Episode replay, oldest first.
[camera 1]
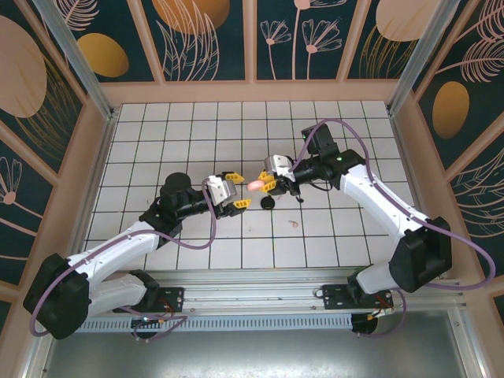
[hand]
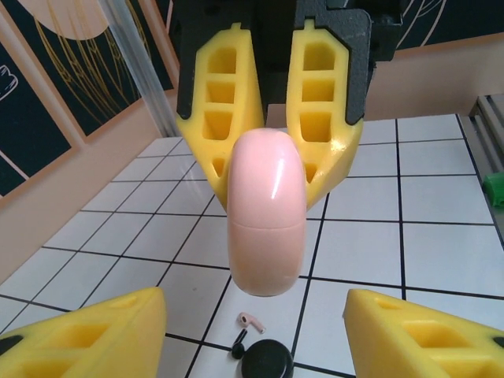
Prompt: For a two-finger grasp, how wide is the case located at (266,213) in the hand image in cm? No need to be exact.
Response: 2 centimeters.

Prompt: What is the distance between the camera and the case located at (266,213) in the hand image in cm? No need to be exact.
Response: 8 centimeters.

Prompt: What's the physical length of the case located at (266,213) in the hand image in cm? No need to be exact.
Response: 5 centimeters.

